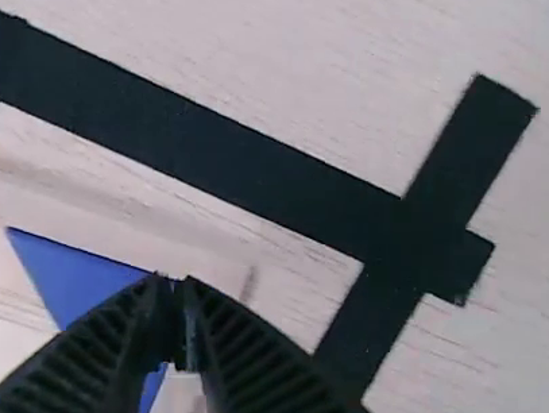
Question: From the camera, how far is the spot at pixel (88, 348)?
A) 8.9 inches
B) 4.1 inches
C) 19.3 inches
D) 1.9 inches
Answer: B)

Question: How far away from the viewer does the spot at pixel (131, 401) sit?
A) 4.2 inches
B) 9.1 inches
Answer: A)

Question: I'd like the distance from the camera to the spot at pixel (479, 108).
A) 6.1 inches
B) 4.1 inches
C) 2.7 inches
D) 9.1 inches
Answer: A)

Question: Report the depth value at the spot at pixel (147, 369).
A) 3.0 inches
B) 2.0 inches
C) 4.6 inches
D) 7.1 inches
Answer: C)

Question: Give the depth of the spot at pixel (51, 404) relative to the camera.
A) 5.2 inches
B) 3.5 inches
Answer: B)

